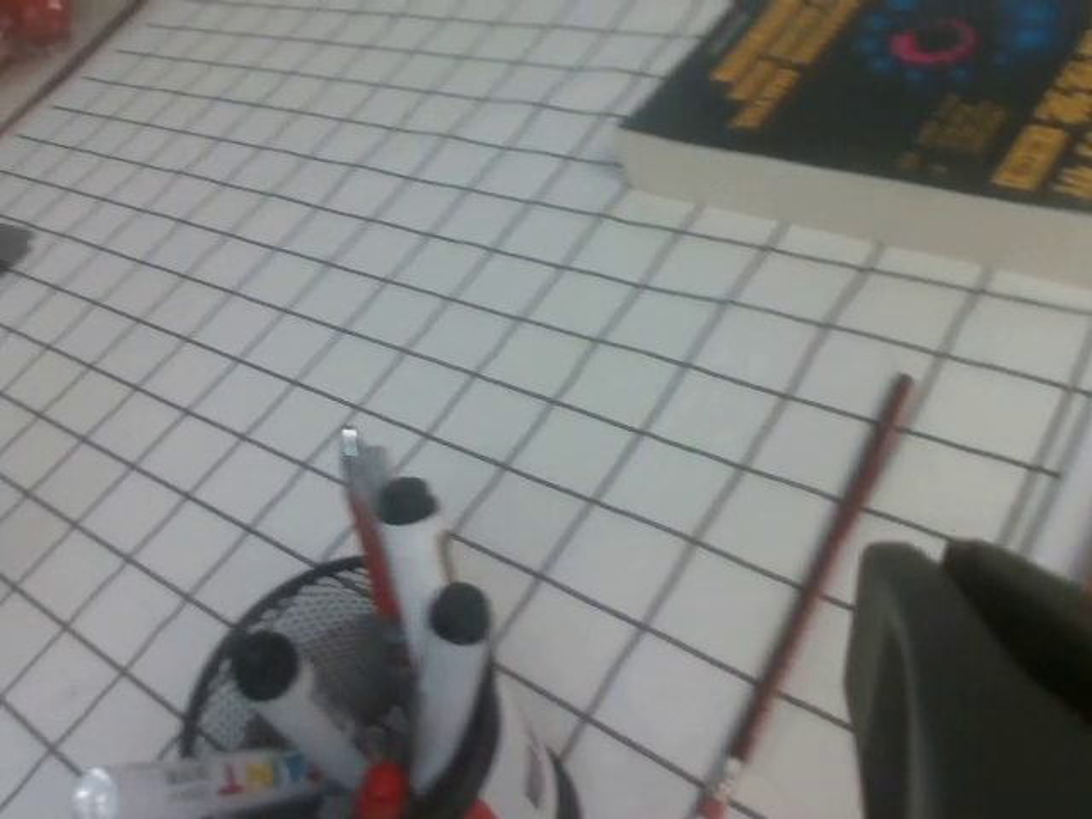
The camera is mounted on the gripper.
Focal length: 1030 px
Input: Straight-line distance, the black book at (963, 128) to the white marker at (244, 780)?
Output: 391 millimetres.
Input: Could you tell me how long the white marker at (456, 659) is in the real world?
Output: 44 millimetres.
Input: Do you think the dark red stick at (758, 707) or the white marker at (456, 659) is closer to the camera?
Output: The white marker.
